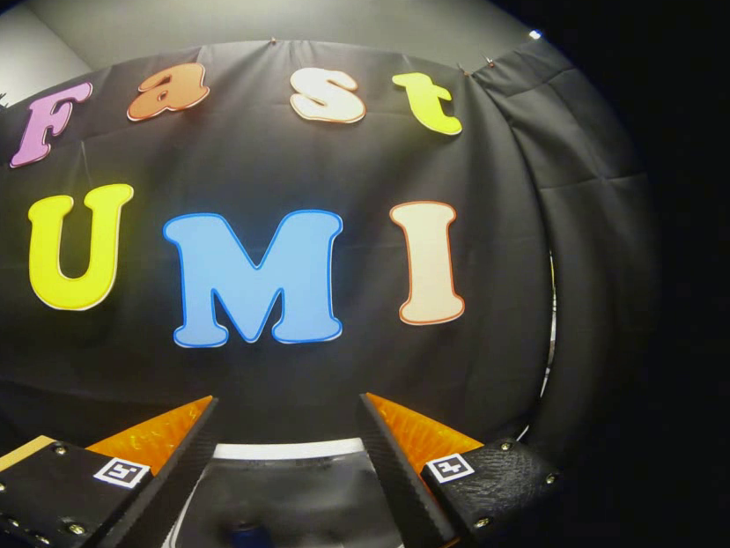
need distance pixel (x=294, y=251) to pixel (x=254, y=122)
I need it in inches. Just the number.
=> 13.3
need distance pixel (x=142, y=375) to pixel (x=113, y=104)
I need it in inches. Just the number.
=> 29.5
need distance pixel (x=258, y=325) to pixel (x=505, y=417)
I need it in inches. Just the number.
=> 28.4
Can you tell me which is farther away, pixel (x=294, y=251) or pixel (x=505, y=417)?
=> pixel (x=505, y=417)
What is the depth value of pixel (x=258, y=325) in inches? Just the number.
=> 18.9
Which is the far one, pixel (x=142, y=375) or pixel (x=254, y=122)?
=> pixel (x=254, y=122)
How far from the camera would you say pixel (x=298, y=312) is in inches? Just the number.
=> 19.9
